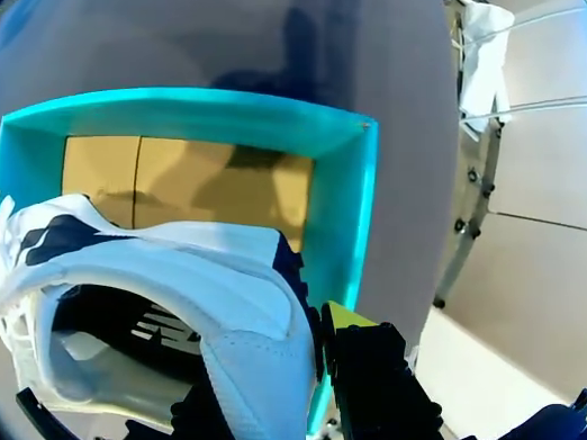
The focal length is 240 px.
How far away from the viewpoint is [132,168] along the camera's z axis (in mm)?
234

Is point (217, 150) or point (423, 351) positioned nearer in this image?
point (217, 150)

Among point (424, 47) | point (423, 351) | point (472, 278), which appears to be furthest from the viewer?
point (472, 278)

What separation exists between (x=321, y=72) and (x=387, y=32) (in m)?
0.149

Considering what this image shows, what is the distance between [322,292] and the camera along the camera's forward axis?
0.198m

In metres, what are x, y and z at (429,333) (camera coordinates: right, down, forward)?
(0.709, 0.617, 1.015)

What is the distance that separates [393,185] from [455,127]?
0.167 metres

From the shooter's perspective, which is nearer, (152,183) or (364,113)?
(152,183)

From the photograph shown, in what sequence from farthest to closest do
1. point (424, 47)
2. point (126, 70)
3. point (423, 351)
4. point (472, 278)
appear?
point (472, 278) → point (423, 351) → point (424, 47) → point (126, 70)

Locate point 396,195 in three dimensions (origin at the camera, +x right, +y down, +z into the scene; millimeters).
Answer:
(138, -33, 298)

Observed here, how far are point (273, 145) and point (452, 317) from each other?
147.9cm

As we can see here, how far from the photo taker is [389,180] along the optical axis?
0.293 metres

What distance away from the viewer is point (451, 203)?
317mm

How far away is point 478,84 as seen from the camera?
956mm

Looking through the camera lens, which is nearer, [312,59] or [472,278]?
[312,59]

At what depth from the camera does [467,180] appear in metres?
1.199

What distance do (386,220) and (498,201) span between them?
140.0 centimetres

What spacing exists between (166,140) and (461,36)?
1978mm

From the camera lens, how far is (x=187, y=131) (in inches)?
7.93

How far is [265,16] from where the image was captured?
0.232 metres

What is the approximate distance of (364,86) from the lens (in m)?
0.268

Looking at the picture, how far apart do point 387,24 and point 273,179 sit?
1.015ft

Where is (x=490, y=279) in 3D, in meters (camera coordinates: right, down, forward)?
(1.085, 0.348, 0.954)
